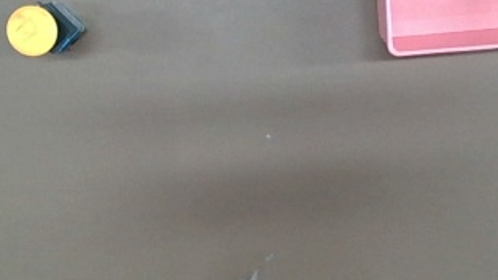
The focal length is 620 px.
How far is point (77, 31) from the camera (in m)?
0.526
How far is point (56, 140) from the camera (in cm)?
56.2
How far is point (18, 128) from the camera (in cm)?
56.1
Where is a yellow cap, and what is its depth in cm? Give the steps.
Position in the image: (31, 26)
Edge pixels: (14, 12), (50, 48)
Size in pixels = sqrt((50 - 14)^2 + (48 - 12)^2) = 51 px
True size ≈ 3.8 cm
Depth = focal length * true size / size in pixels = 620 * 3.8 / 51 = 46.2 cm
